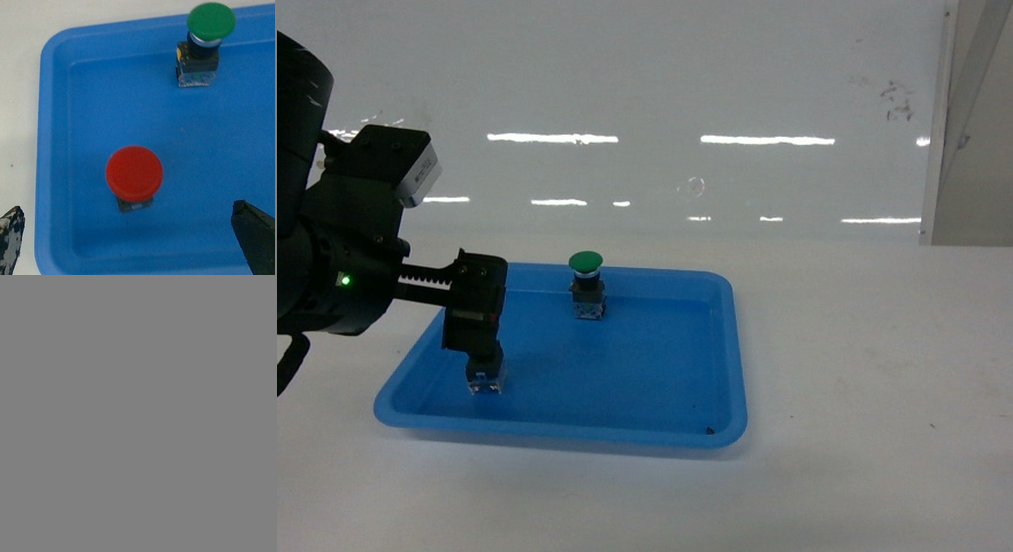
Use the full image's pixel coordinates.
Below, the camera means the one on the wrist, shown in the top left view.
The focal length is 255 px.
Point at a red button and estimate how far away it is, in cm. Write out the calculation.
Position in the image: (134, 172)
Endpoints: (108, 184), (163, 170)
Size in pixels = √((163 - 108)² + (184 - 170)²) = 57 px
Real size ≈ 3.7 cm
Distance = focal length × real size / size in pixels = 255 × 3.7 / 57 = 16.6 cm
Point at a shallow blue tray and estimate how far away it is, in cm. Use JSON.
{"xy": [53, 125], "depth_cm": 23.8}
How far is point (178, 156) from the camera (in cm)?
24.5
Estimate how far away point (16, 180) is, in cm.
25.3
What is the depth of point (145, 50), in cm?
28.3
